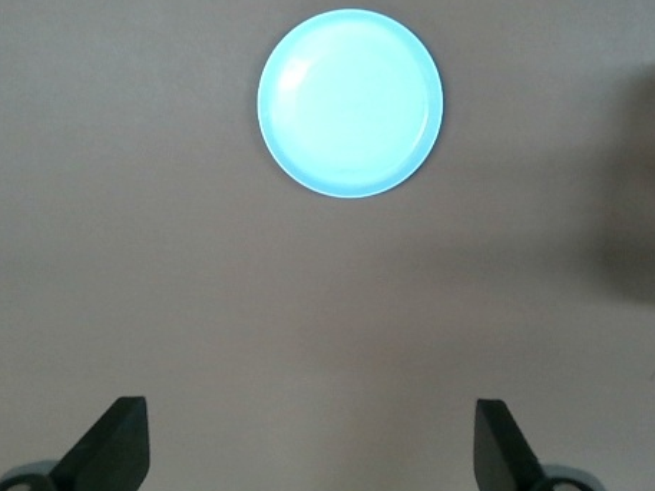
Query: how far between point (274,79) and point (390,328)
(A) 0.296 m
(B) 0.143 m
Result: A
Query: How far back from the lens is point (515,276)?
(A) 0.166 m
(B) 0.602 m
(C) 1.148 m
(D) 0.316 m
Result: B
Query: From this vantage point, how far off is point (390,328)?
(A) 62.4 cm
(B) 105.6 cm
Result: A
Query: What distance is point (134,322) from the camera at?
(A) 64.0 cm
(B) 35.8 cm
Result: A
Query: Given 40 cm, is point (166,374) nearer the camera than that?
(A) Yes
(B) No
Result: B
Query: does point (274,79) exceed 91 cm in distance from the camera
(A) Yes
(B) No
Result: B
